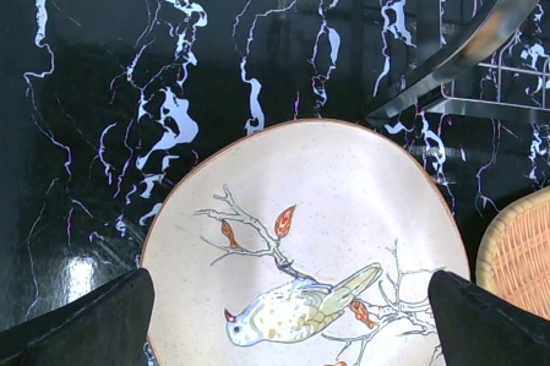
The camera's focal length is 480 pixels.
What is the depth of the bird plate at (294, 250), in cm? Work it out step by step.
Actual size ≈ 19.4 cm
Opposite edges: (154, 355), (455, 230)
Size in the image = √((455 - 154)² + (355 - 230)²) = 326 px
Depth = focal length × actual size / size in the image = 480 × 19.4 / 326 = 28.6 cm
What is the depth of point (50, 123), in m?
0.304
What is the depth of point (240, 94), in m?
0.336
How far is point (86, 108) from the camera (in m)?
0.310
